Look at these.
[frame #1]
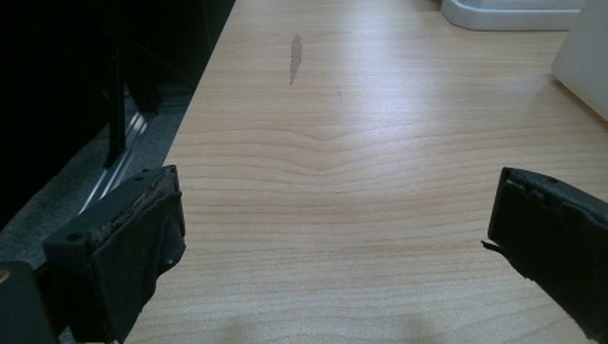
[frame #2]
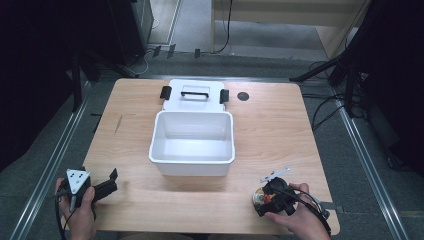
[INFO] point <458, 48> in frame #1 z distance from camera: 272 millimetres.
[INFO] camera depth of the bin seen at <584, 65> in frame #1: 202 millimetres.
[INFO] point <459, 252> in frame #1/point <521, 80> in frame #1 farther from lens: Point <521, 80> in frame #1.
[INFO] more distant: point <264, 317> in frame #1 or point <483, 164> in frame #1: Point <483, 164> in frame #1.
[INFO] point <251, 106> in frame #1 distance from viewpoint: 209 millimetres.
